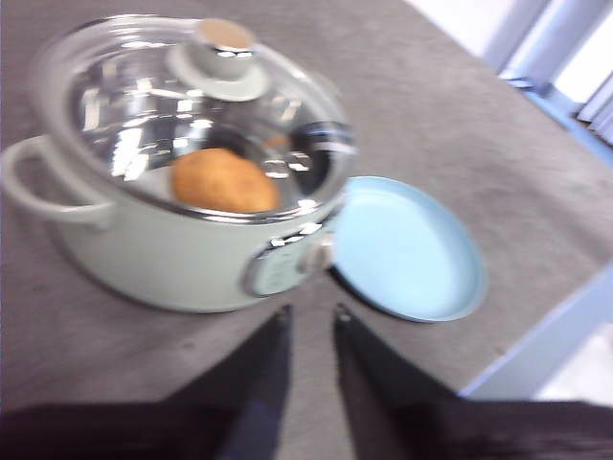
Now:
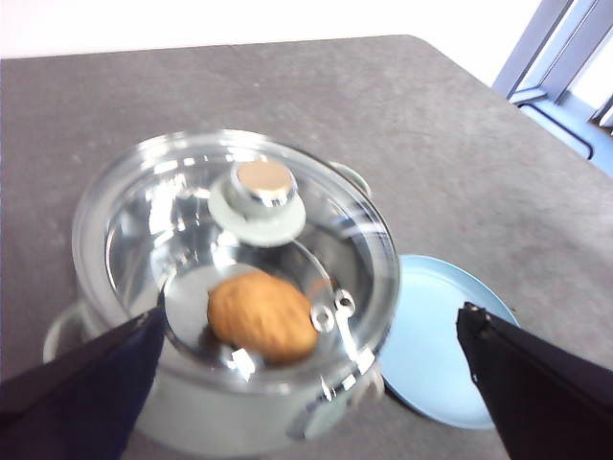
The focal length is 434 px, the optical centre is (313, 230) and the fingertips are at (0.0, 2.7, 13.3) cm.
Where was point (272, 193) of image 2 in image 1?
[232, 48]
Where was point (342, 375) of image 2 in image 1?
[294, 228]
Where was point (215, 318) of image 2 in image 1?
[176, 184]
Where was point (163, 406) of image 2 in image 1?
[117, 239]
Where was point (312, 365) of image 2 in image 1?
[265, 213]
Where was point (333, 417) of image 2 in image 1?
[285, 278]
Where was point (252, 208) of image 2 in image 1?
[213, 62]
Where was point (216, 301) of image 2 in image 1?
[178, 168]
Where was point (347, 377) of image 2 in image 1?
[299, 231]
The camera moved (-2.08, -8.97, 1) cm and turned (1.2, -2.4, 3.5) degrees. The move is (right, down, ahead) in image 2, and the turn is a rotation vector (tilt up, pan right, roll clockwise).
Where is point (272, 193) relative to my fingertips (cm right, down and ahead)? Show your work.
Same point in image 1: (232, 48)
Lens distortion: small
Without the rotation = (232, 48) rotated by (-1.2, 2.4, -3.5) degrees = (241, 65)
Parallax in y = 65 − 193 = -128 px
Pixels from centre = 65 − 230 = -165 px
Depth = (focal length × move down − pixels from centre × move ahead) ÷ parallax = (434 × (-8.97) − (-165) × 1) ÷ (-128) = (-3892.98 − (-165)) ÷ (-128) = -3727.98 ÷ (-128) = 29.1 cm
Right of the camera = (x − centre x) × depth ÷ focal length = (272 − 313) × 29.1 ÷ 434 = -2.7 cm
Down from the camera = (y − centre y) × depth ÷ focal length = (193 − 230) × 29.1 ÷ 434 = -2.5 cm
From the fingertips = (right, down, depth) − fingertips = (-2.7, -2.5, 29.1) − (0.0, 2.7, 13.3) = (-2.7, -5.2, 15.8) cm
Between the fingers? no
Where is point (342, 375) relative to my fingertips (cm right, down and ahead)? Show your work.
Same point in image 1: (294, 228)
Lens distortion: small
Without the rotation = (294, 228) rotated by (-1.2, 2.4, -3.5) degrees = (312, 238)
Parallax in y = 238 − 375 = -137 px
Pixels from centre = 238 − 230 = 8 px
Depth = (focal length × move down − pixels from centre × move ahead) ÷ parallax = (434 × (-8.97) − 8 × 1) ÷ (-137) = (-3892.98 − 8) ÷ (-137) = -3900.98 ÷ (-137) = 28.5 cm
Right of the camera = (x − centre x) × depth ÷ focal length = (342 − 313) × 28.5 ÷ 434 = 1.9 cm
Down from the camera = (y − centre y) × depth ÷ focal length = (375 − 230) × 28.5 ÷ 434 = 9.5 cm
From the fingertips = (right, down, depth) − fingertips = (1.9, 9.5, 28.5) − (0.0, 2.7, 13.3) = (1.9, 6.8, 15.2) cm
Between the fingers? no
